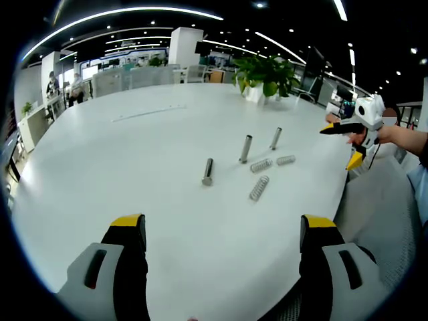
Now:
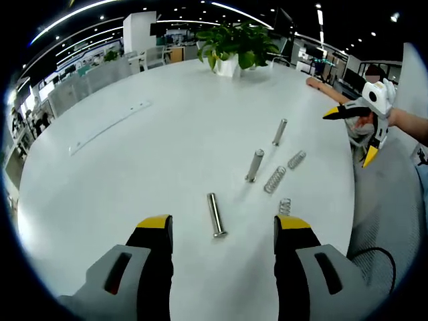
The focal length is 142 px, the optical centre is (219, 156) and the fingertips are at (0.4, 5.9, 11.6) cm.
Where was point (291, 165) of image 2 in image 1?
[279, 162]
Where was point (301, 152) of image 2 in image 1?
[292, 156]
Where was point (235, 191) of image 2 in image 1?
[229, 164]
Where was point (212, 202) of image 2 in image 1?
[209, 163]
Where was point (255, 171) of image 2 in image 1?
[246, 154]
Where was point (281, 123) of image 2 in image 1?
[277, 130]
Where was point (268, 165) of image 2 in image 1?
[260, 157]
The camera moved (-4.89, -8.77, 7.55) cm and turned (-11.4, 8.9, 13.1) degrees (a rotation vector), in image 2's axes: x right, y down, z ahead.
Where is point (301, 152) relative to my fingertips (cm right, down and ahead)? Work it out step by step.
Same point in image 1: (292, 156)
Lens distortion: too large to triangulate
Depth ≈ 24.8 cm
Right of the camera ≈ 16.3 cm
Down from the camera ≈ -0.8 cm
Offset = (right, down, depth) − fingertips = (16.3, -0.8, 24.8) − (0.4, 5.9, 11.6) = (15.9, -6.7, 13.2) cm
If I closed now, would that point be between the fingertips? no
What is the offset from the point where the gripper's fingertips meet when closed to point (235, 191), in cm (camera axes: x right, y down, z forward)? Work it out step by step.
Same point in image 1: (229, 164)
Lens distortion: small
Corrected for the turn = (229, 164) rotated by (11.4, -8.9, -13.1) degrees = (205, 136)
Shift in y = 136 − 191 = -55 px
Pixels from centre = 136 − 156 = -20 px
Depth = (focal length × move down − pixels from centre × move ahead) ÷ shift = (142 × (-8.77) − (-20) × 7.55) ÷ (-55) = (-1245.34 − (-151)) ÷ (-55) = -1094.34 ÷ (-55) = 19.9 cm
Right of the camera ≈ 2.2 cm
Down from the camera ≈ 5.1 cm
Offset = (right, down, depth) − fingertips = (2.2, 5.1, 19.9) − (0.4, 5.9, 11.6) = (1.8, -0.8, 8.3) cm
If I closed now, would that point be between the fingertips? no
